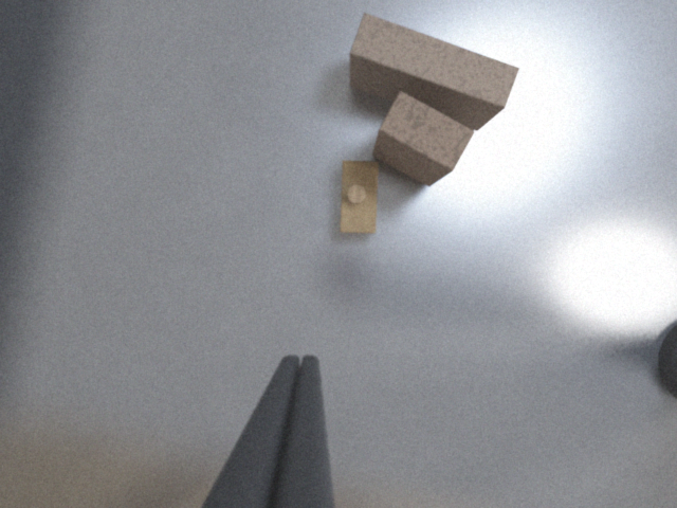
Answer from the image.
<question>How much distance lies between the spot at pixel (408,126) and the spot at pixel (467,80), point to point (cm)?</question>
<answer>7</answer>
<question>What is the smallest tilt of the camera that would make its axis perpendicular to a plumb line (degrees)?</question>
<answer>88</answer>
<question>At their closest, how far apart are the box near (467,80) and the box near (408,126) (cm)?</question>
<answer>2</answer>
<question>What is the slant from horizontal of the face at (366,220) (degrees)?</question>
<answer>0</answer>
